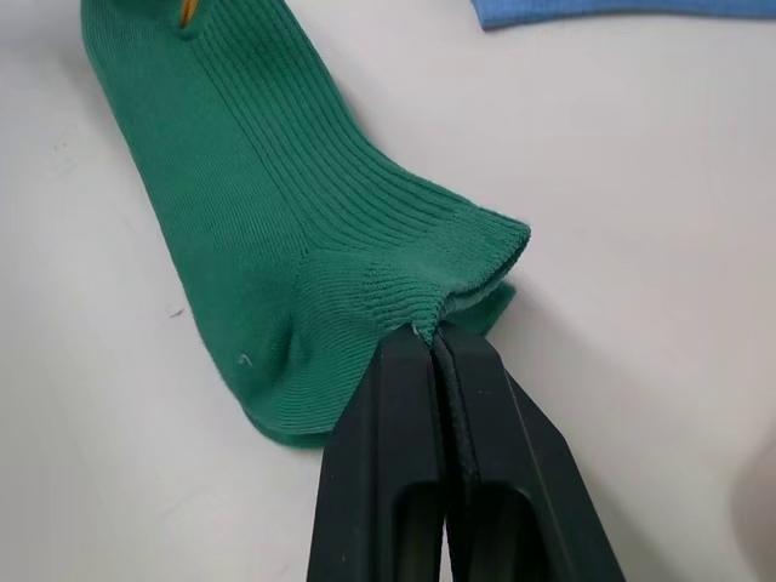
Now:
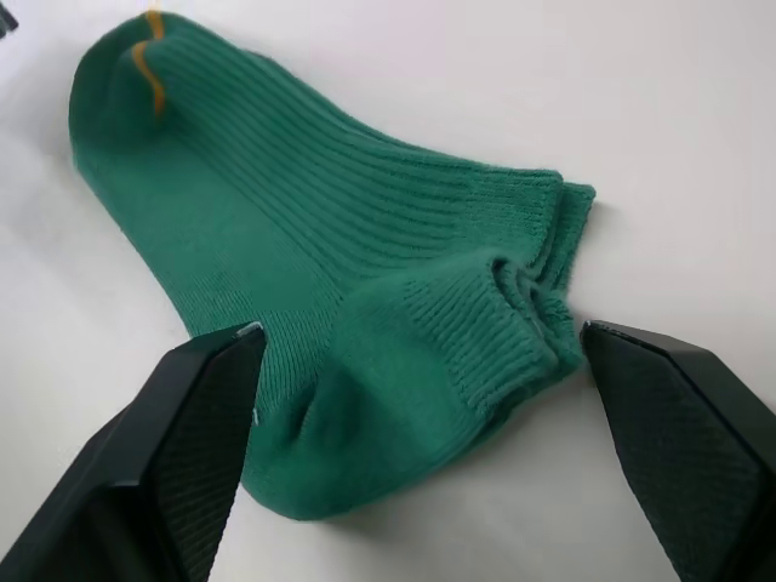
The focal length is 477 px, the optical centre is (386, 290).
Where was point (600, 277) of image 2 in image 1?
[507, 349]
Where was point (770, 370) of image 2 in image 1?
[579, 437]
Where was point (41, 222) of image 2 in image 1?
[82, 137]
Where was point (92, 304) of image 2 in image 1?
[123, 233]
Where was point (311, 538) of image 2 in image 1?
[272, 461]
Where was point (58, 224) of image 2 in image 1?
[99, 146]
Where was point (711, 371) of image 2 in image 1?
on the gripper
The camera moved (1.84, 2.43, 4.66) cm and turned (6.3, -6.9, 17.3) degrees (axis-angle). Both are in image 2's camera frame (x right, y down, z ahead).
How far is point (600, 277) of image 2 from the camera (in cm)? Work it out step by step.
Same point in image 1: (507, 349)
Lens distortion: small
Corrected for the turn = (507, 349) rotated by (-6.3, 6.9, -17.3) degrees = (593, 356)
Disparity in y = 356 - 277 = 79 px
Pixels from centre = 356 - 290 = 66 px
Depth = (focal length * move down - pixels from centre * move ahead) / disparity = (477 * 2.43 - 66 * 4.66) / 79 = (1159.11 - 307.56) / 79 = 851.55 / 79 = 10.8 cm
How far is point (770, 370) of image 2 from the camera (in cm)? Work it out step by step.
Same point in image 1: (579, 437)
Lens distortion: too large to triangulate
Depth by eye: about 9.1 cm
